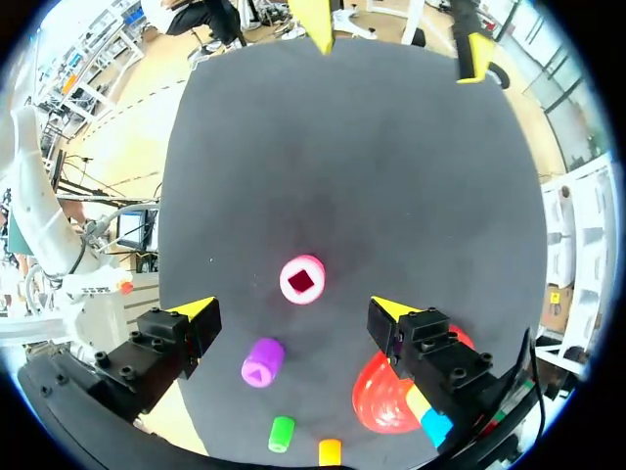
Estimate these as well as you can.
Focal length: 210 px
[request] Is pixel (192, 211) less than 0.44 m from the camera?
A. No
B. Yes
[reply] B. Yes
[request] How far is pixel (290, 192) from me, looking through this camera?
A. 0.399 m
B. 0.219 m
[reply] B. 0.219 m
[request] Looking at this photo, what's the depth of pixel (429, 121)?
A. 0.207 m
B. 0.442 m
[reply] A. 0.207 m
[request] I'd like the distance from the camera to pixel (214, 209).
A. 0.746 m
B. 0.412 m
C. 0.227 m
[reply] C. 0.227 m
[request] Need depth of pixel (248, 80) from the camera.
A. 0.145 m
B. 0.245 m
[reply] B. 0.245 m
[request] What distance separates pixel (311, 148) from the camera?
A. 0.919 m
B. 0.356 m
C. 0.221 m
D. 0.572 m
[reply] C. 0.221 m
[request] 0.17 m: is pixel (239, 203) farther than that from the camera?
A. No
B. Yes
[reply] B. Yes
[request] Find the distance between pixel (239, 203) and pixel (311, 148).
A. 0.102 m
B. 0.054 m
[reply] A. 0.102 m
